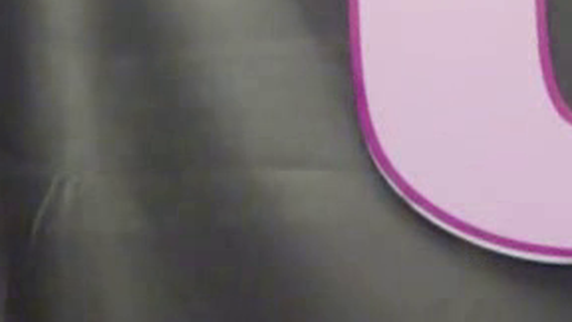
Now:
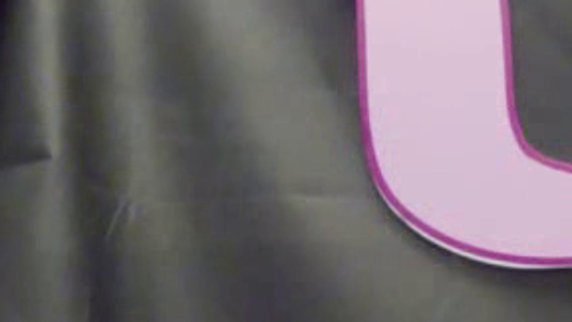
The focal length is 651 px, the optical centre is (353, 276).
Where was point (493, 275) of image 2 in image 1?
[520, 270]
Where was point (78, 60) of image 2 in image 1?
[2, 7]
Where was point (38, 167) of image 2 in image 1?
out of view
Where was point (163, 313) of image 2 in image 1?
[106, 318]
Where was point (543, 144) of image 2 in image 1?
out of view
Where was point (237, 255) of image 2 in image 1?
[195, 245]
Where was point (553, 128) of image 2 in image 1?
out of view
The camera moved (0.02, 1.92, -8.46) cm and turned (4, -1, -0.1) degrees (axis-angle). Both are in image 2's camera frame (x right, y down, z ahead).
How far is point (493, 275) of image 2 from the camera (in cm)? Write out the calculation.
In image 1: (520, 270)
Lens distortion: small
With the camera's turn undone = (520, 270) rotated by (-4, 1, 0.1) degrees = (532, 316)
Disparity in y = 316 − 275 = 41 px
Pixels from centre = 316 − 276 = 40 px
Depth = (focal length × move down − pixels from centre × move ahead) / disparity = (651 × 1.92 − 40 × (-8.46)) / 41 = (1249.92 − (-338.4)) / 41 = 1588.32 / 41 = 38.7 cm
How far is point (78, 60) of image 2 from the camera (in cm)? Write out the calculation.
In image 1: (2, 7)
Lens distortion: too large to triangulate
Depth by eye ≈ 37.8 cm
